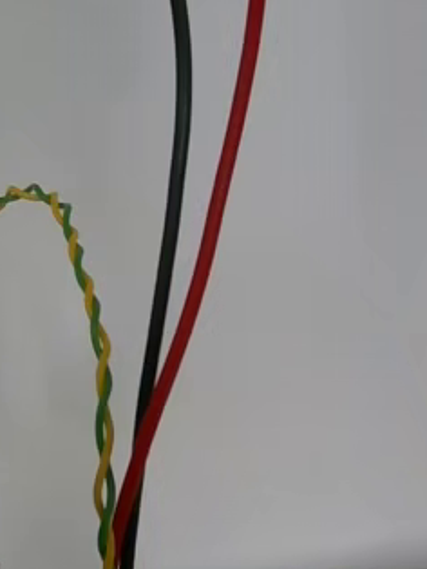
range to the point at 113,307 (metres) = 0.178
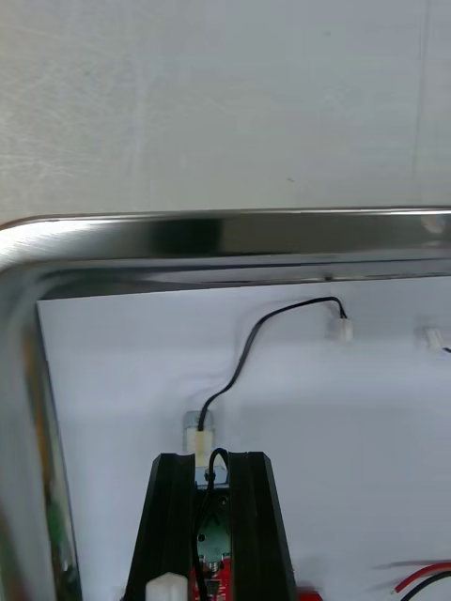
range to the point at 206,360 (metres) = 0.133
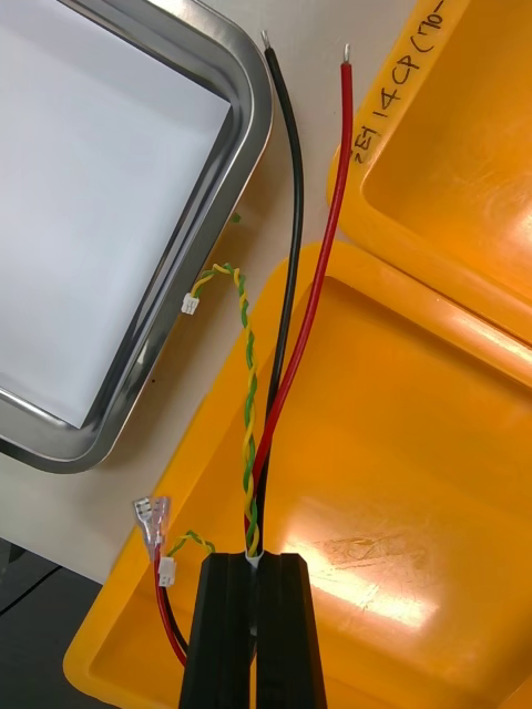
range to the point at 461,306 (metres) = 0.186
